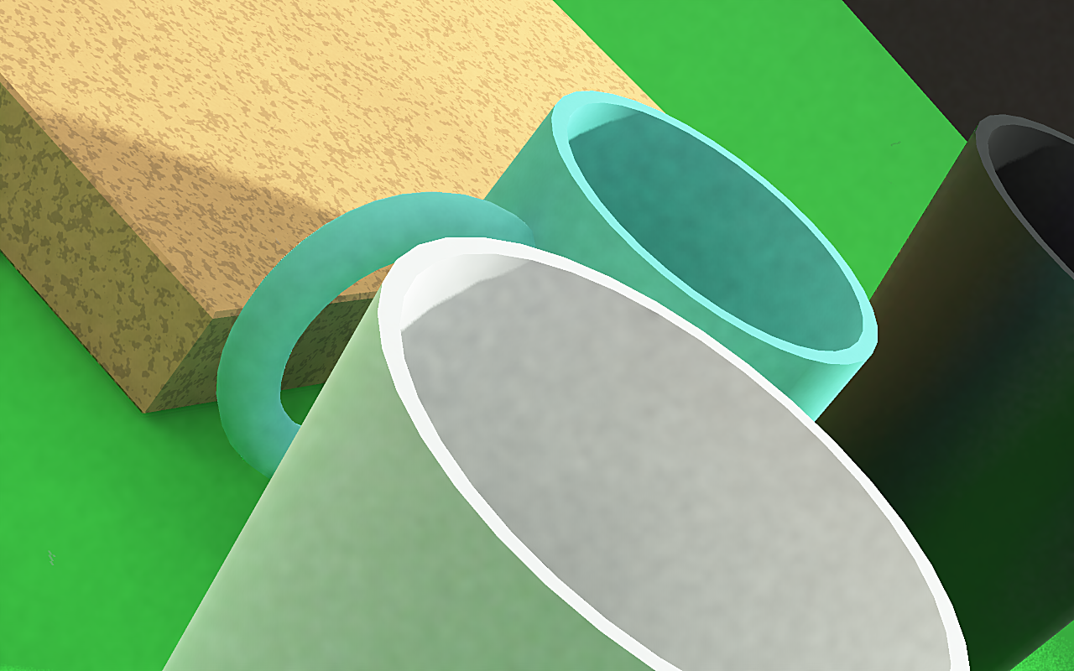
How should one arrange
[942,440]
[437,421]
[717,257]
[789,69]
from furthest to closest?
[789,69] → [942,440] → [717,257] → [437,421]

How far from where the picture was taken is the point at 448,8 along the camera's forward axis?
0.686m

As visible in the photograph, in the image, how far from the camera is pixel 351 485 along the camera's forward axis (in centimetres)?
34.6

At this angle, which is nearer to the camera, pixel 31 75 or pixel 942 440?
pixel 31 75

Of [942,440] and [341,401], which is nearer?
[341,401]

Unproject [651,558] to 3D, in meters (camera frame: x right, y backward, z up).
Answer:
(0.015, -0.411, -0.029)

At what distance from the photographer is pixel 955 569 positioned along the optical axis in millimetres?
594

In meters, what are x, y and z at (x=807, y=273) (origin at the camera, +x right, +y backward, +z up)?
(0.046, -0.530, 0.011)

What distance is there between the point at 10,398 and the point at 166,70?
0.307 ft

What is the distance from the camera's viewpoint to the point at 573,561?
41.3 cm

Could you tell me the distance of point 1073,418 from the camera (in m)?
0.573

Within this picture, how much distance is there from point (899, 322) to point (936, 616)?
217 mm

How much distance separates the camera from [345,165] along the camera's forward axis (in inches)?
23.31

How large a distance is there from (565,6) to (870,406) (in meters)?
0.237

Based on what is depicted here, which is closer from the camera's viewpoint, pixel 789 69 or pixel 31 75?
pixel 31 75

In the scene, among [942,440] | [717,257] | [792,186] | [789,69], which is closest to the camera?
[717,257]

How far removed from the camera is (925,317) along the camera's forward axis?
1.932ft

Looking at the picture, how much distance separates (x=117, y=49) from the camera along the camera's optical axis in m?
0.571

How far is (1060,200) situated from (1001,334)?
0.071 m

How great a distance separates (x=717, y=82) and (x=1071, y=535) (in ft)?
0.889

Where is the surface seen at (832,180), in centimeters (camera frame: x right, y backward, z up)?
(7.8, -82.7, 4.1)

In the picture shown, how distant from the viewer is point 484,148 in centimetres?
63.9

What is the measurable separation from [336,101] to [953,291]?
0.413ft
